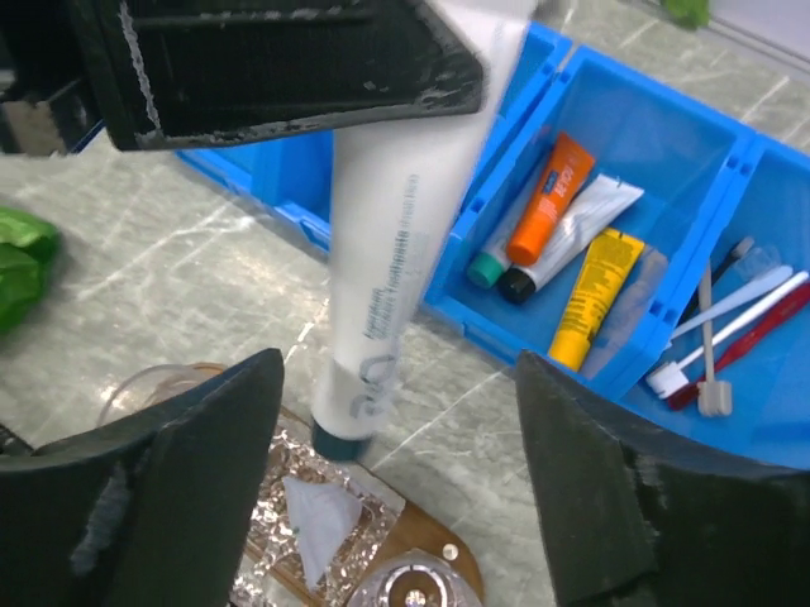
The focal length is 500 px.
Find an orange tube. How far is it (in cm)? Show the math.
Position in the image: (549, 190)
Opposite edges: (530, 195), (564, 212)
Apparent size = sqrt((564 - 530)**2 + (212 - 195)**2) = 38 px
Physical size ~ 3.3 cm
Depth = focal length * physical size / apparent size = 500 * 3.3 / 38 = 43.4 cm
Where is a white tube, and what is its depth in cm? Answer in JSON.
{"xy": [575, 234], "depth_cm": 44.3}
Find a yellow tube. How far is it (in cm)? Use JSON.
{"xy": [592, 297], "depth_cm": 42.4}
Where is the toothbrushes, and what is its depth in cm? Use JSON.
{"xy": [749, 311], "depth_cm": 43.1}
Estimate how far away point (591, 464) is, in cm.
8.5
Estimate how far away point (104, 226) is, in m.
0.47
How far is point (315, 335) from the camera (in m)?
0.44
